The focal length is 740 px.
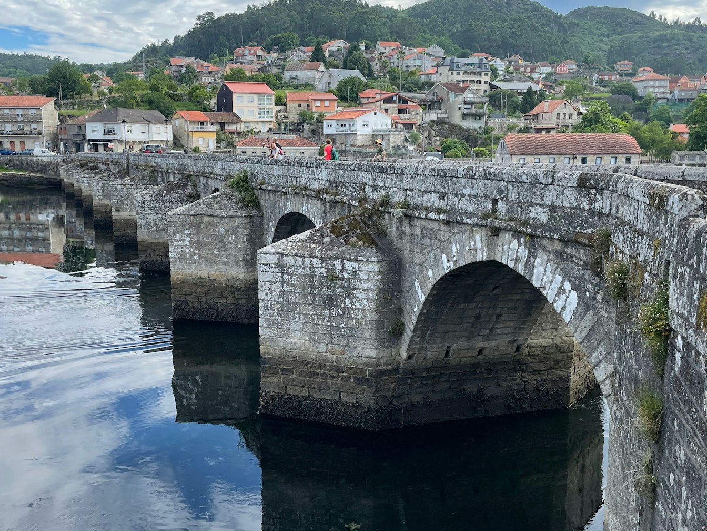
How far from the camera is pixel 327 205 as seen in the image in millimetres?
19203

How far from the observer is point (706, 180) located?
1088 cm

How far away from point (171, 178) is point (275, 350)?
25.7m

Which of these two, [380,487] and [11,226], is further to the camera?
[11,226]

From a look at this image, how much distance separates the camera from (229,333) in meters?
24.0

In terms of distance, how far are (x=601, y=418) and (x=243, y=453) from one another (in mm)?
8069

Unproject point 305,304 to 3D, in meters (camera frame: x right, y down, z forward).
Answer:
(-1.02, 0.84, 15.91)

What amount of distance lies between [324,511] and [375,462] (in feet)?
5.28

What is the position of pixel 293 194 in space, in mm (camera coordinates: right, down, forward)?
(-1736, -2046, 21419)

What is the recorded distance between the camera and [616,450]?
846cm

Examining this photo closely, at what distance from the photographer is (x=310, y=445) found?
15712 millimetres

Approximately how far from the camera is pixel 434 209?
1388cm

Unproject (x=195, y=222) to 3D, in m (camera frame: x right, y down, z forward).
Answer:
(-5.17, -1.42, 24.33)

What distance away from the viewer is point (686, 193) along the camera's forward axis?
6478 millimetres

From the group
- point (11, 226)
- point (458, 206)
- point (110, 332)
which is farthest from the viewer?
point (11, 226)

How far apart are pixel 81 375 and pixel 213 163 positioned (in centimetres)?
1368

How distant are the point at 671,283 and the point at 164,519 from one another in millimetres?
9732

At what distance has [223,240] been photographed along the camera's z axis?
79.5 feet

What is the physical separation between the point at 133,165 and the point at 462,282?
37.6 meters

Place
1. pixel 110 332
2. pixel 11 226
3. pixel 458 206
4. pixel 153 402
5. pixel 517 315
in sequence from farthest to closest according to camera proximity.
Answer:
1. pixel 11 226
2. pixel 110 332
3. pixel 153 402
4. pixel 517 315
5. pixel 458 206

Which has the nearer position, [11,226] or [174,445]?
[174,445]

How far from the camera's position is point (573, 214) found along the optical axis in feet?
32.3

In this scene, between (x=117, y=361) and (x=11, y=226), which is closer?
(x=117, y=361)
